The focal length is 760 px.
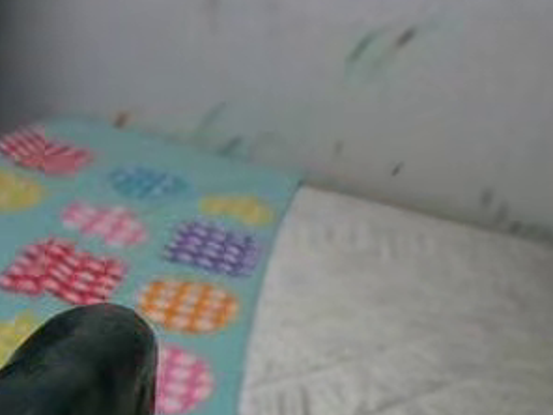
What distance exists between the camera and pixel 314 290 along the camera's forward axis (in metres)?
1.026

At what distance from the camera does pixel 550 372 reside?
945mm

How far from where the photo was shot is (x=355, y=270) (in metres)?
1.120

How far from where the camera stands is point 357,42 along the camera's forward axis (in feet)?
4.479

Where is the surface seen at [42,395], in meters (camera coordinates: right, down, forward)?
(-0.023, 0.018, 0.075)

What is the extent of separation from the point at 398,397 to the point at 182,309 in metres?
0.275

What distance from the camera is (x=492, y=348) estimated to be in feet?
3.210

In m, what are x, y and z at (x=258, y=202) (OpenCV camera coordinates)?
(-0.025, -0.005, 1.266)

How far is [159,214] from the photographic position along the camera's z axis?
1.128m

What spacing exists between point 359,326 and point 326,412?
0.204 m

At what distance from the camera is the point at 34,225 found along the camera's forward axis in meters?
1.011

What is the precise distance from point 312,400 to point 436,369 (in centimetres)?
18.9

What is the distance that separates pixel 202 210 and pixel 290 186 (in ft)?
0.775

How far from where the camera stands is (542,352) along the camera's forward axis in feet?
3.268

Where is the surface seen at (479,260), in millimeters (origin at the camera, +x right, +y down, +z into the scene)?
(342, 90, 1258)

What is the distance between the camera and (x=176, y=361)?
809 mm
